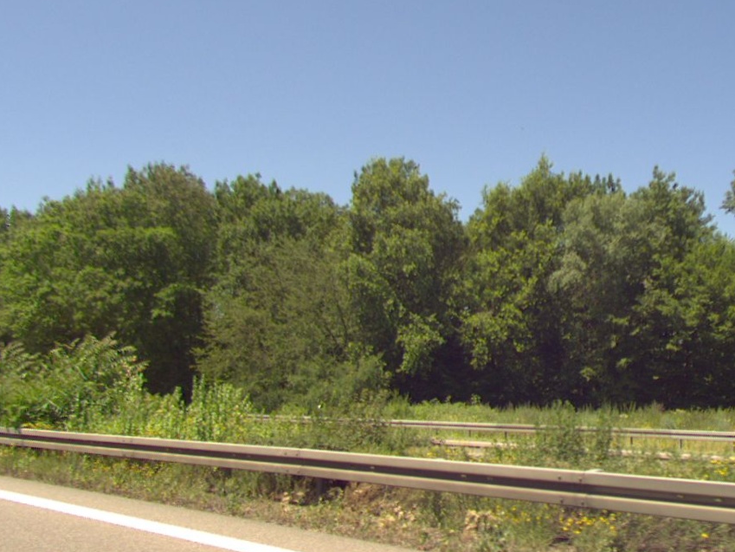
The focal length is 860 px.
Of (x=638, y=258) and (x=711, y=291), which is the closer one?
(x=711, y=291)

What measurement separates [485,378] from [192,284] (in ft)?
74.9

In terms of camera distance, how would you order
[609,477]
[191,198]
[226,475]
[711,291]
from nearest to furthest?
[609,477]
[226,475]
[711,291]
[191,198]

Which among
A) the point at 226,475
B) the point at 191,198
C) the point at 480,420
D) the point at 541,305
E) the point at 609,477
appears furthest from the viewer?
the point at 191,198

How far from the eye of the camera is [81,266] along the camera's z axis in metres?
64.1

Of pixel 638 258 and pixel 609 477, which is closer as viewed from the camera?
pixel 609 477

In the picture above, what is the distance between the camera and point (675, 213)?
57315 mm

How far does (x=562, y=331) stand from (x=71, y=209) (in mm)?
38677

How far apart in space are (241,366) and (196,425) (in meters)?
47.7

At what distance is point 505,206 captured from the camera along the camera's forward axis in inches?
2297

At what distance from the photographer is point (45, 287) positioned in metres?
66.4

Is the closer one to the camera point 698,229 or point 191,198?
point 698,229

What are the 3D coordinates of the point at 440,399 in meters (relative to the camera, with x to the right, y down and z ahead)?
(4.99, 8.17, 58.31)

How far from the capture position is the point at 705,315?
53.0 metres

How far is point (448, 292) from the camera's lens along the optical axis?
183 ft

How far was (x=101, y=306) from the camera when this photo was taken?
61.3 meters

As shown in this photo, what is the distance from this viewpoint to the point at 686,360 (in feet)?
180

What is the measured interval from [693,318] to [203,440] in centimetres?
4413

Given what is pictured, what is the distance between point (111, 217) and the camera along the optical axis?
65052mm

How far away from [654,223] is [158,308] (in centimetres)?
3564

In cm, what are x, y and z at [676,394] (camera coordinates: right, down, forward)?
(2095, 771, 5603)

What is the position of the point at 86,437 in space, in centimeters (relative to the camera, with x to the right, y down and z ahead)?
(-426, 243, 1382)

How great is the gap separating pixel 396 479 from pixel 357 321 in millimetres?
44926
